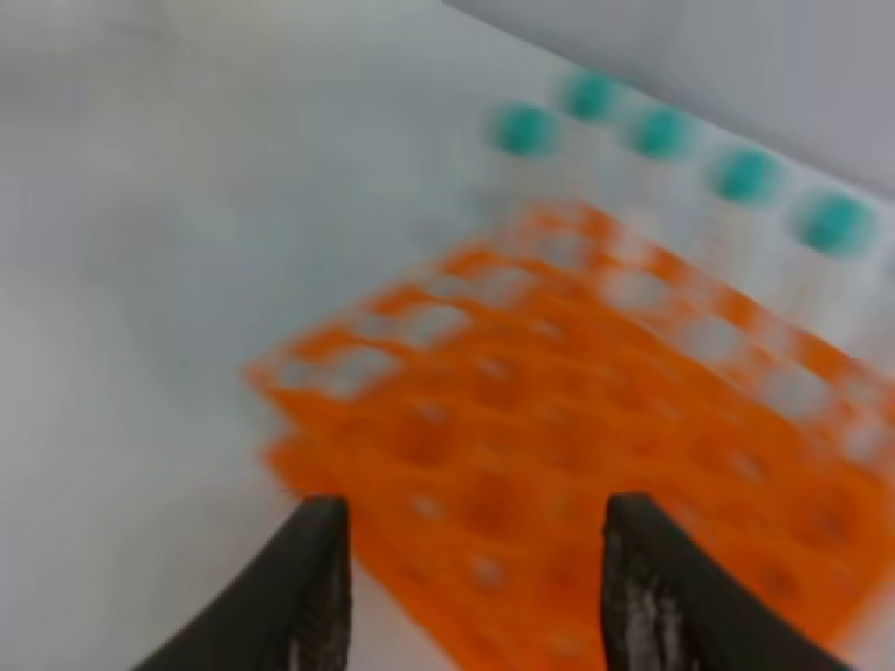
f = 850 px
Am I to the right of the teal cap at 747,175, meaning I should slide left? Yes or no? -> No.
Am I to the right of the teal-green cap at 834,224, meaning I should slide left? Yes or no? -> No.
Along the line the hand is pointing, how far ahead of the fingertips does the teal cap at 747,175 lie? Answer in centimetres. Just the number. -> 22.4
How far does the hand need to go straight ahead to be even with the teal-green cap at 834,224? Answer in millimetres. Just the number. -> 189
